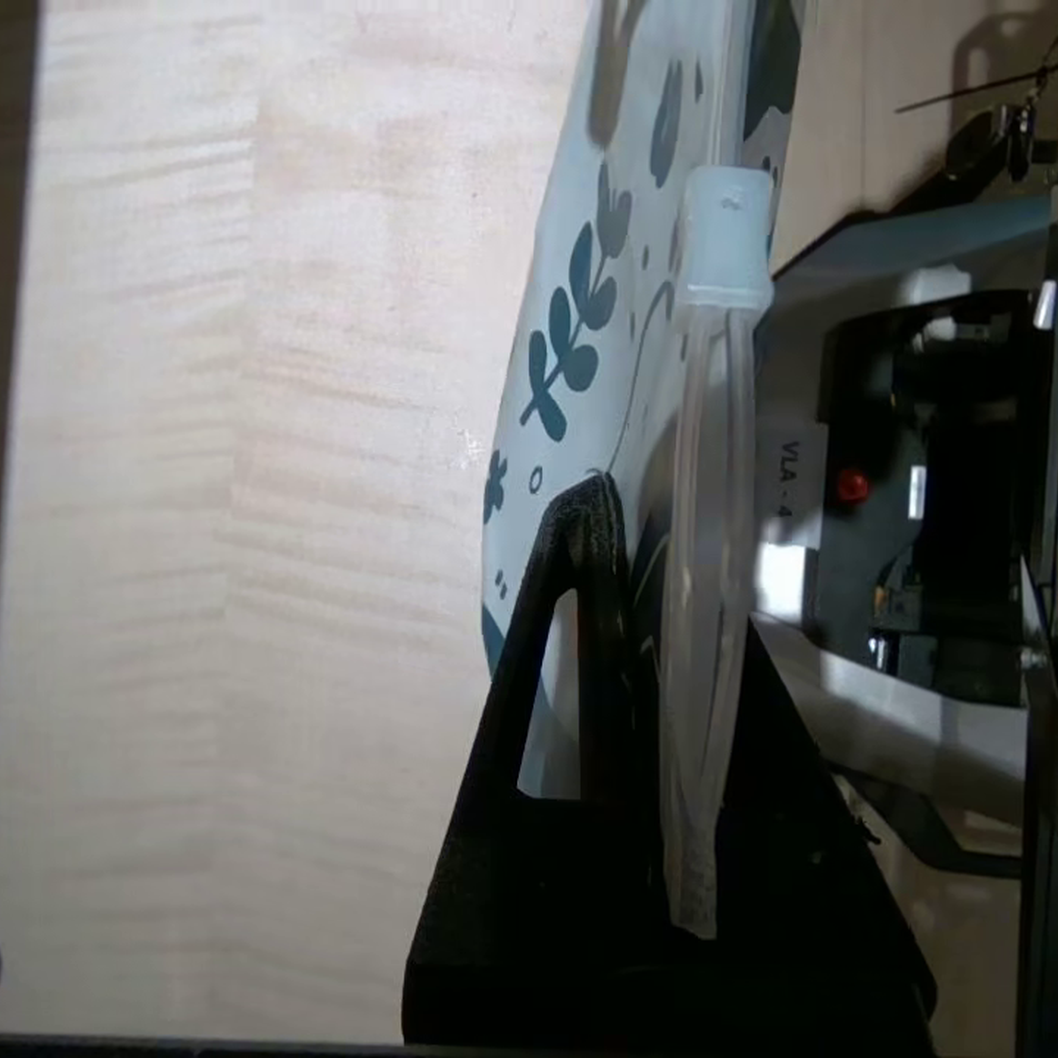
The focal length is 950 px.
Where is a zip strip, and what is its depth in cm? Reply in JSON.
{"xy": [694, 616], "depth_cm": 7.5}
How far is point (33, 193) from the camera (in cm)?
31.5
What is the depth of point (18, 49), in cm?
31.9
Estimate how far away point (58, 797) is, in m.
0.30
